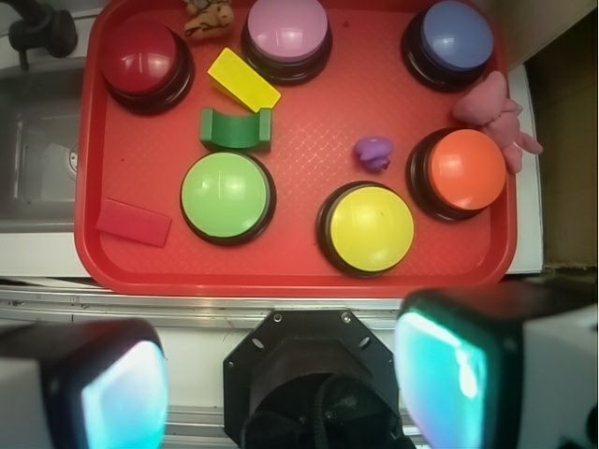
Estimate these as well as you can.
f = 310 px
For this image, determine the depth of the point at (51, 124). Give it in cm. 29.0
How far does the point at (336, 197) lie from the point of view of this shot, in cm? 26.4
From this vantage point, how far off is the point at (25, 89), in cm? 29.2
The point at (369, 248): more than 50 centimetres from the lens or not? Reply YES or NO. NO
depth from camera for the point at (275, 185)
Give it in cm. 27.9
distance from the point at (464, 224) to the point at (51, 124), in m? 0.414
